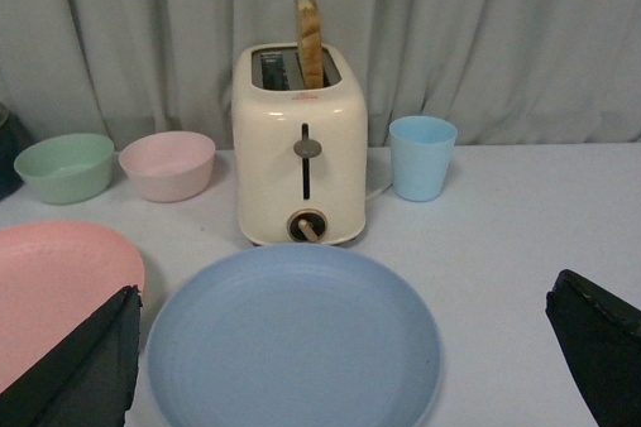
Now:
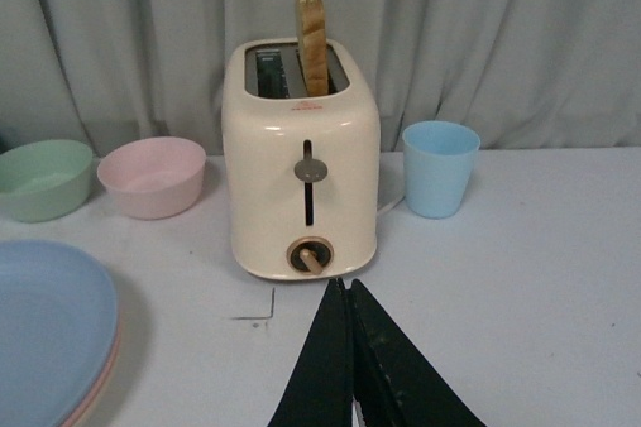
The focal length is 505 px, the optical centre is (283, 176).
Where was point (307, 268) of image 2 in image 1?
[305, 237]
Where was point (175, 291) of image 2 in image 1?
[189, 259]
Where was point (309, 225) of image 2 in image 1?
[306, 199]
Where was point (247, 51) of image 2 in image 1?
[253, 53]
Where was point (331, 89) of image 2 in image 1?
[326, 83]
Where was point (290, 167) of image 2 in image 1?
[290, 146]
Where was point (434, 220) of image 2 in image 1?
[417, 203]
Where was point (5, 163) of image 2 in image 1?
[37, 152]
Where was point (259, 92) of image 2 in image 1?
[264, 86]
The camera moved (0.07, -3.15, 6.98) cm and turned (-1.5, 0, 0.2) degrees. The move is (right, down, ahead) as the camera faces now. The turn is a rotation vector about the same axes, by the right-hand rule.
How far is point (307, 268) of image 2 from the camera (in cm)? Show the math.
Same point in image 1: (305, 237)
Lens distortion: small
Without the rotation = (305, 237) rotated by (1.5, 0, -0.2) degrees = (305, 224)
Disparity in y = 224 - 268 = -44 px
Pixels from centre = 224 - 176 = 48 px
Depth = (focal length * move down - pixels from centre * move ahead) / disparity = (505 * (-3.15) - 48 * 6.98) / (-44) = (-1590.75 - 335.04) / (-44) = -1925.79 / (-44) = 43.8 cm
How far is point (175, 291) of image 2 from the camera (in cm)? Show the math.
Same point in image 1: (189, 259)
Lens distortion: small
Without the rotation = (189, 259) rotated by (1.5, 0, -0.2) degrees = (190, 246)
Disparity in y = 246 - 291 = -45 px
Pixels from centre = 246 - 176 = 70 px
Depth = (focal length * move down - pixels from centre * move ahead) / disparity = (505 * (-3.15) - 70 * 6.98) / (-45) = (-1590.75 - 488.6) / (-45) = -2079.35 / (-45) = 46.2 cm
